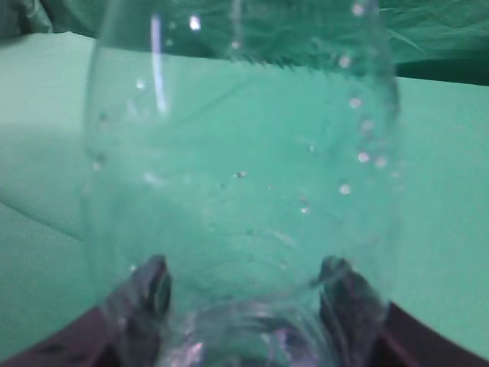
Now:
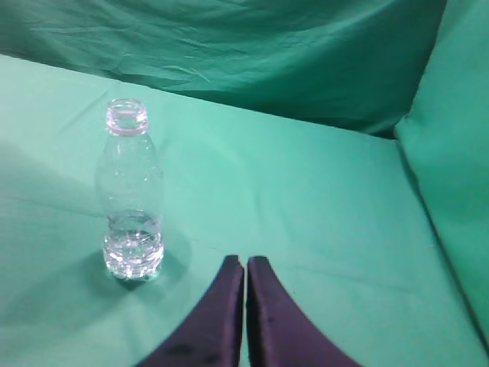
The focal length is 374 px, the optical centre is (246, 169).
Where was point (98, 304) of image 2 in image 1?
out of view
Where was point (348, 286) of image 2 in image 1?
out of view
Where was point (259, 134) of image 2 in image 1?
out of view
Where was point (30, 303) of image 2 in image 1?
out of view
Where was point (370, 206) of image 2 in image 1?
out of view
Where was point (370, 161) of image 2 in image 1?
out of view
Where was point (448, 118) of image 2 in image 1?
out of view
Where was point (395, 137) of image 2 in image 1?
out of view
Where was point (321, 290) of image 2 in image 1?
out of view
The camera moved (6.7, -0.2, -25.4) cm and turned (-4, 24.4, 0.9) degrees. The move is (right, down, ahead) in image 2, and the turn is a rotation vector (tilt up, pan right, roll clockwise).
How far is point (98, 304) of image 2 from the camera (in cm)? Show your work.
Same point in image 1: out of view, so can't triangulate
Depth by eye ≈ 33.1 cm
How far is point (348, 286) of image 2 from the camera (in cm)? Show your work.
Same point in image 1: out of view, so can't triangulate
Depth by eye ≈ 37.6 cm
